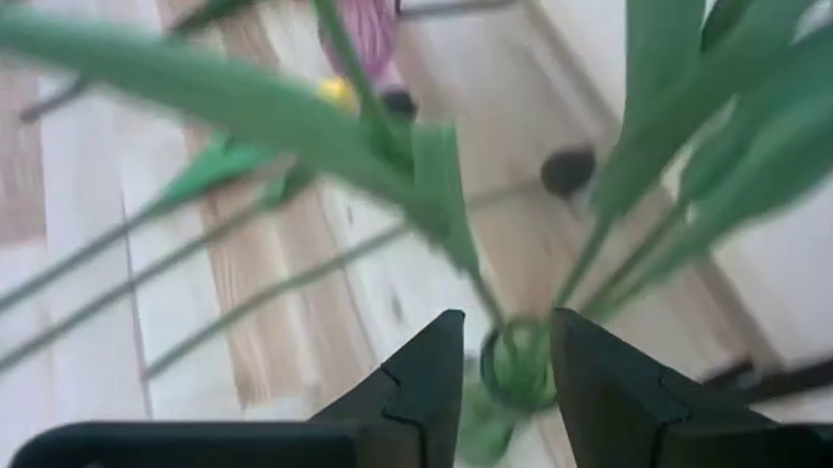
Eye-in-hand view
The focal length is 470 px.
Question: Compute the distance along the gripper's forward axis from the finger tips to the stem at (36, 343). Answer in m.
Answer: 0.129 m

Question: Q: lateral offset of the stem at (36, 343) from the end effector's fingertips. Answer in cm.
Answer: left 25.1 cm

